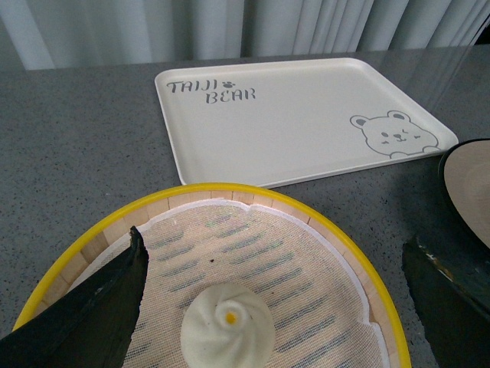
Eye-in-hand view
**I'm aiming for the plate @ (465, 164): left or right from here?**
Right

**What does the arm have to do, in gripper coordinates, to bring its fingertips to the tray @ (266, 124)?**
Right 20 mm; down 63 mm; forward 324 mm

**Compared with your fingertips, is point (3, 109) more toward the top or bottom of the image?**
Top

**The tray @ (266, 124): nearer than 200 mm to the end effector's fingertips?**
No

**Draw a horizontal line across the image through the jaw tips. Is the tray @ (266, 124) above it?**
Yes

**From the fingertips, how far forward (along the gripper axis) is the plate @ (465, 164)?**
221 mm

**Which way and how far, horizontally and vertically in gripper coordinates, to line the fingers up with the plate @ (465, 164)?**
Right 232 mm; down 73 mm

